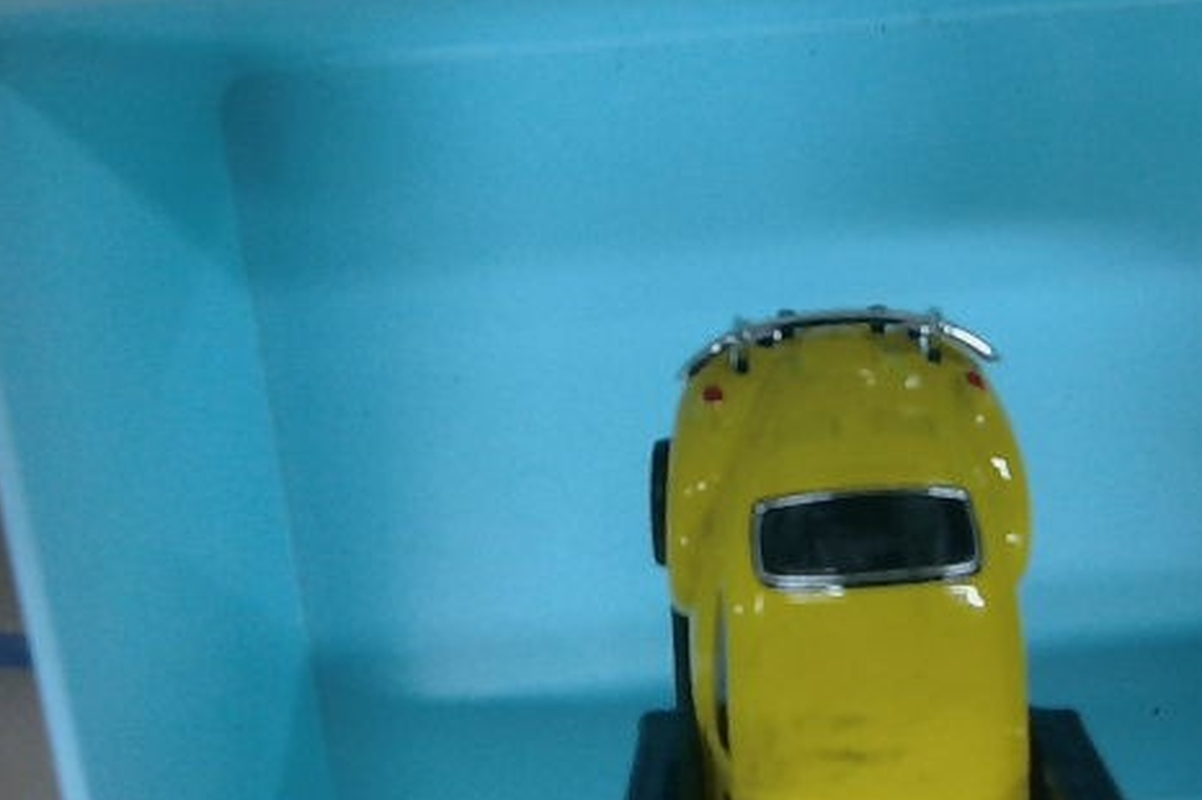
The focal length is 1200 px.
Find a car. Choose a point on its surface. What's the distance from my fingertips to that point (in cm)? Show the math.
Where the fingertips would meet: at (857, 780), depth ≈ 16.0 cm
Car: at (834, 483), depth ≈ 13.9 cm
Forward = object depth - fingertip depth = 13.9 - 16.0 = -2.1 cm
Right of the fingertips ≈ -0.4 cm
Down from the fingertips ≈ -4.2 cm
Total distance = √(forward² + right² + down²) = √((-2.1)² + (-0.4)² + (-4.2)²) = 4.7 cm
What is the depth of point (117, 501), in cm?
23.1
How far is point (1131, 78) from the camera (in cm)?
29.3
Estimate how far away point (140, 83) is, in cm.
25.0
